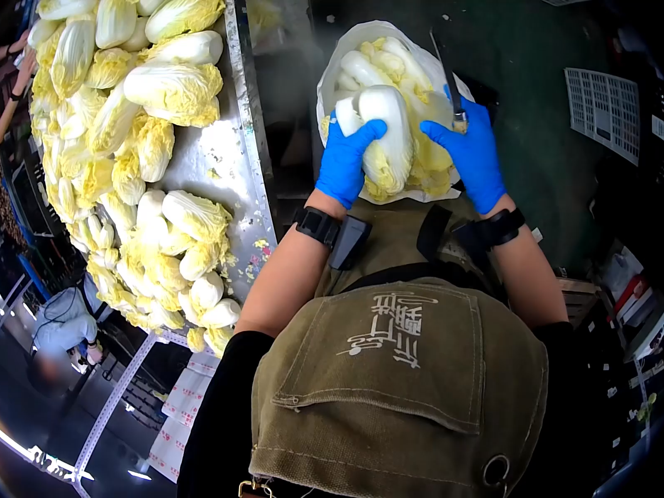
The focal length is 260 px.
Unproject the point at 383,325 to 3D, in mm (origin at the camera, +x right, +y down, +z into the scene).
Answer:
(38, 55, 175)

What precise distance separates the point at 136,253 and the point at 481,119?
2.393 feet

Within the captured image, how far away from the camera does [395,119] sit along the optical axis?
0.891 feet

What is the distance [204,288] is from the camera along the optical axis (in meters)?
0.55

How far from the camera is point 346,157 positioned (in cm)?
30.0

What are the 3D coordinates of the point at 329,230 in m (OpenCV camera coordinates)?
(-0.003, -0.024, 0.328)

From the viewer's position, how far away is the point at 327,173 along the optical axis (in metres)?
0.32

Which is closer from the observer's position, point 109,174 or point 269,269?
point 269,269

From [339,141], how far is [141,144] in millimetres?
349

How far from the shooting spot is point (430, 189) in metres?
0.52

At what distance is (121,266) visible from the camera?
60.7 centimetres

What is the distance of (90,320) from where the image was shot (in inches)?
28.41

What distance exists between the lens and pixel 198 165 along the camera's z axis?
16.58 inches

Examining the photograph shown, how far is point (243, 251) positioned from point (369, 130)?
0.37 m

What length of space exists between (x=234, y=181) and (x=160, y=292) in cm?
45.6

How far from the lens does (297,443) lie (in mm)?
101

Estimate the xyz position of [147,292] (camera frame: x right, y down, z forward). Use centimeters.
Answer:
(-57.4, 13.6, 63.5)

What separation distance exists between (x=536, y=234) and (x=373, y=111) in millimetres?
1424

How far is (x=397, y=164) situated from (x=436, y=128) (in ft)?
0.24
